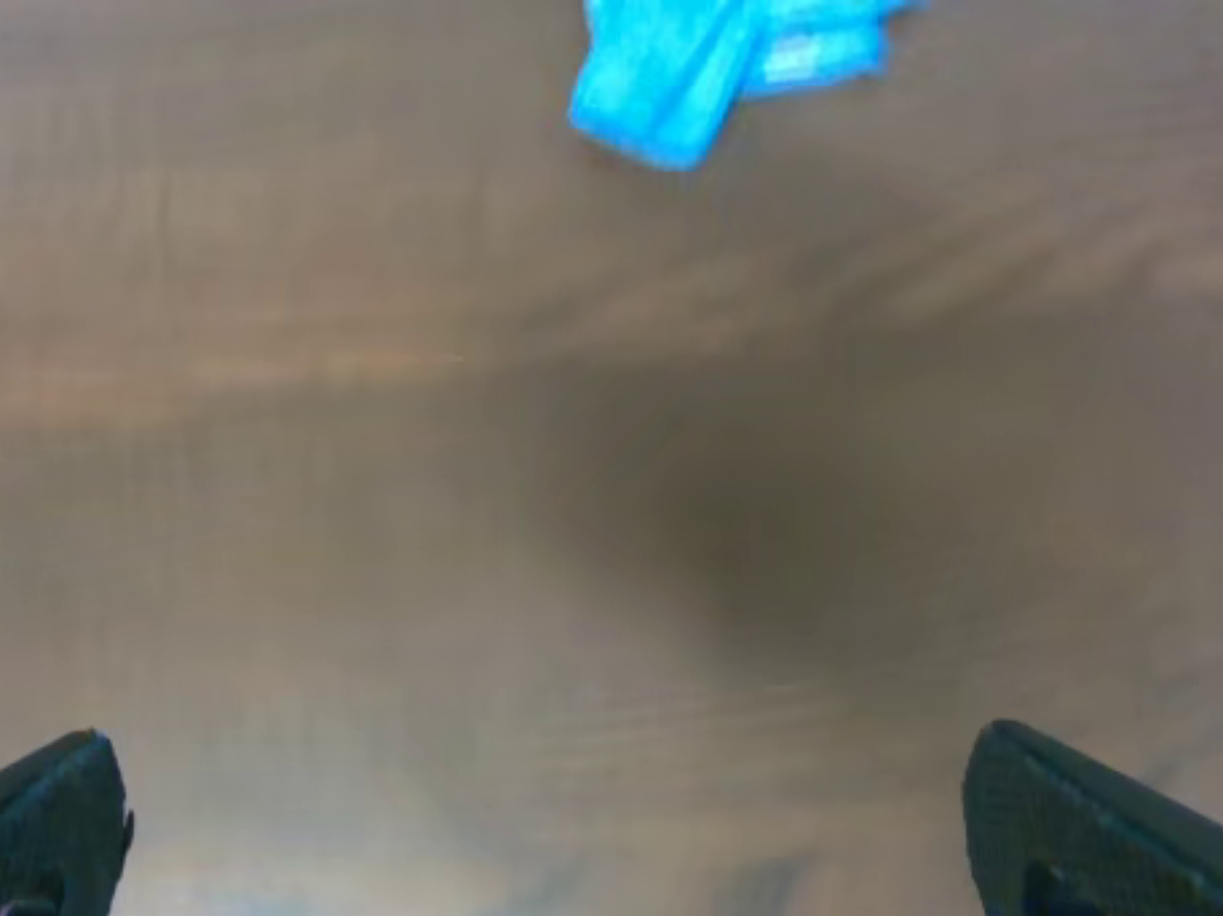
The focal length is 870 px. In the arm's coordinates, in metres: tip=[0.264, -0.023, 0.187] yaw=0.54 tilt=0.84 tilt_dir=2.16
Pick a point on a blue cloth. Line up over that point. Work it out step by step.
Blue cloth: at (686, 54)
Where the gripper would land: (562, 837)
Offset right in the picture ≈ 0.054 m
Offset up in the picture ≈ 0.296 m
Picture right, in the arm's axes = (cos(yaw), sin(yaw)) = (cos(0.54), sin(0.54)) = (0.858, 0.514)
Picture up, in the arm's axes = (-sin(yaw), cos(yaw)) = (-0.514, 0.858)
Move = offset right × picture right + offset up × picture up = 0.054 × (0.858, 0.514) + 0.296 × (-0.514, 0.858) = (-0.106, 0.282) m
New position = tip + move = (0.264, -0.023) + (-0.106, 0.282) = (0.158, 0.259) m
Distance to move = √((-0.106)² + 0.282²) = 0.301 m
Lined up to begin with (within 0.02 m)? 0.301 ≥ 0.02, so no
